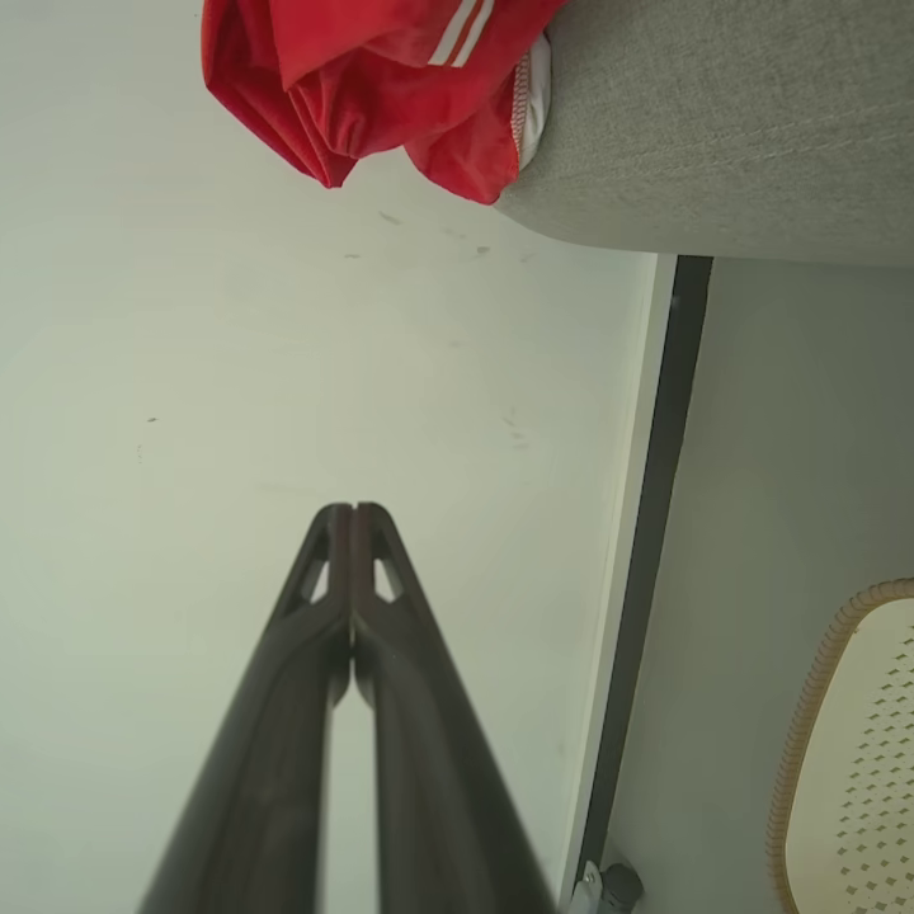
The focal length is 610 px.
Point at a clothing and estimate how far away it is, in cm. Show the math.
Pixel: (377, 90)
Edges: (220, 102), (512, 102)
Span in pixels = 512 - 220 = 292 px
True span ≈ 13.0 cm
Depth = focal length * true span / span in pixels = 610 * 13.0 / 292 = 27.2 cm
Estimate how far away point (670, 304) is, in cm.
64.0
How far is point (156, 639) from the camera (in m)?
0.741
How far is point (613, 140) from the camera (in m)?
0.246
